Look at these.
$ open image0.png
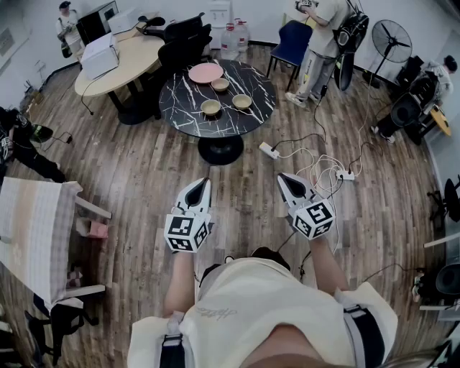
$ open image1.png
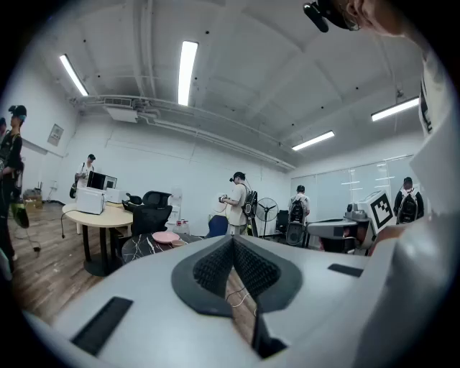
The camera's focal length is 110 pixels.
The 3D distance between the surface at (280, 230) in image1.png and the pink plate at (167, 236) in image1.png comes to three hundred sixty-seven centimetres.
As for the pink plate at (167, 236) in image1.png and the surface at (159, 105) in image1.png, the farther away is the surface at (159, 105) in image1.png.
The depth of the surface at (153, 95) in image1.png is one hundred ninety centimetres.
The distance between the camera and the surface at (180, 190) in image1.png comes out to two hundred fifty-nine centimetres.
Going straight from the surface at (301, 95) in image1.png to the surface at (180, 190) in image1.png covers three hundred eighty-five centimetres.
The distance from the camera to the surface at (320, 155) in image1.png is three hundred six centimetres.
